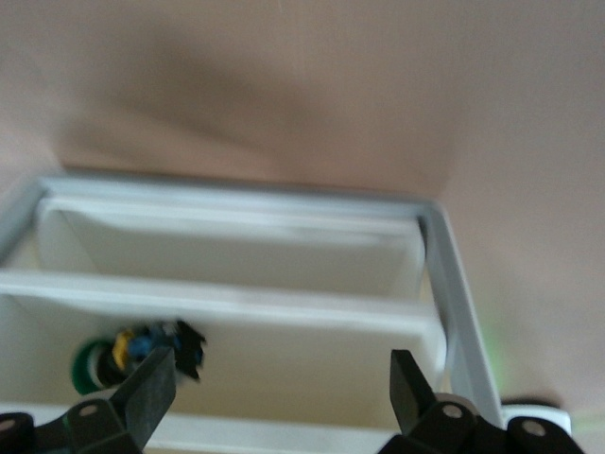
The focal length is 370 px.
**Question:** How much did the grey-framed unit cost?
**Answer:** Can't tell from the photo

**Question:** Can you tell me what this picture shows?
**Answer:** A blurry close view of a grey-framed unit with white bins, one holding a small multicoloured object, with two dark gripper fingers in the foreground.

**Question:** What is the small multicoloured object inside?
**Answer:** A white bin

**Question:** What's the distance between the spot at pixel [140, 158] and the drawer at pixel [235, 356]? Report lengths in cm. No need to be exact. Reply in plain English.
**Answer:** Close to 14 centimetres.

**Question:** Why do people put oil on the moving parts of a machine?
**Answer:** Oil reduces friction and wear so the parts move smoothly.

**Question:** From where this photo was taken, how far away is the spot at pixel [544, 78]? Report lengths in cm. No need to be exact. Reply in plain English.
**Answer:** About 18 centimetres.

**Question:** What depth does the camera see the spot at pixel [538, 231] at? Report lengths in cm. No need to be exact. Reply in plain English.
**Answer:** Somewhere near 26 centimetres.

